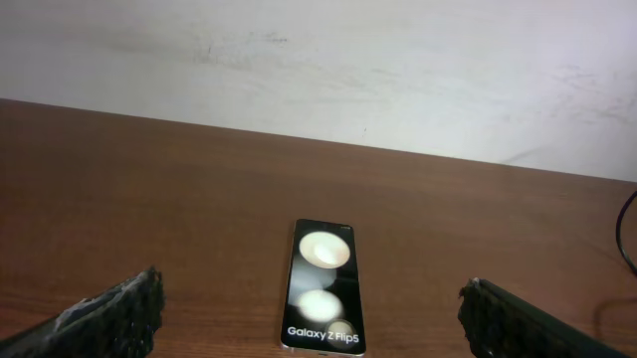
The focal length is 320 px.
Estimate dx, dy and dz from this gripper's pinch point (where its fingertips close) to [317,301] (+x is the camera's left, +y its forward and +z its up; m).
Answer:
(0.001, 0.203, -0.079)

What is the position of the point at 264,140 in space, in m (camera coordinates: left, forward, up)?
(0.099, 0.584, 0.071)

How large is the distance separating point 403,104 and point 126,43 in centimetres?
48.8

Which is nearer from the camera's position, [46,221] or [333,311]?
[333,311]

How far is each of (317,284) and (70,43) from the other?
56.4 centimetres

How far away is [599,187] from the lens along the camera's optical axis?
649 millimetres

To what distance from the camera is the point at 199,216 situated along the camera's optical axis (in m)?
0.380

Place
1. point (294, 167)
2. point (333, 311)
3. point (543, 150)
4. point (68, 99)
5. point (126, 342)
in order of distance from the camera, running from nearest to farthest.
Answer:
point (126, 342) → point (333, 311) → point (294, 167) → point (68, 99) → point (543, 150)

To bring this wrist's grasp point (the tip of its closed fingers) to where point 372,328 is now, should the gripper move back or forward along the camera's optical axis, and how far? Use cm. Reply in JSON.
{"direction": "forward", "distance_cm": 19.0}

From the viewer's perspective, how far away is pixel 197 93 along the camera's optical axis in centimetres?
57.6

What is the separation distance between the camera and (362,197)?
1.548 ft

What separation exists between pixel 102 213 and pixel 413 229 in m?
0.373

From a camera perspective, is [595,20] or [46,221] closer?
[46,221]

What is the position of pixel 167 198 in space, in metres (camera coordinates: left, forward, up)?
(0.187, 0.398, -0.023)

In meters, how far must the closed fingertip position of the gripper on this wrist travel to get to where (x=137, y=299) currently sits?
0.047

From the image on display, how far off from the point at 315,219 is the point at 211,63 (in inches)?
13.32

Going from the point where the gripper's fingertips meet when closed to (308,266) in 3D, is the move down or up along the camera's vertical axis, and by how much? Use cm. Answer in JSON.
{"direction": "down", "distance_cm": 5.5}

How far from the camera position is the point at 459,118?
2.025 feet

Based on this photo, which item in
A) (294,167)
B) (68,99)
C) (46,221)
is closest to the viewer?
(46,221)

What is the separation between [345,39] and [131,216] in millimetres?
417

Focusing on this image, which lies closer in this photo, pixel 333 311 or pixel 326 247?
pixel 333 311

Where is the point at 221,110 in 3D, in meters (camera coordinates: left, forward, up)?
(0.179, 0.593, 0.127)

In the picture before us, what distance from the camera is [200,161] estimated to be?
487mm

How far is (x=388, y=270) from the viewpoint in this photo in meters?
0.350

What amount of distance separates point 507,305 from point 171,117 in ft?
2.045

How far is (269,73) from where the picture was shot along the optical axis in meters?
0.563

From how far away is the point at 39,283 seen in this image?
10.66 inches
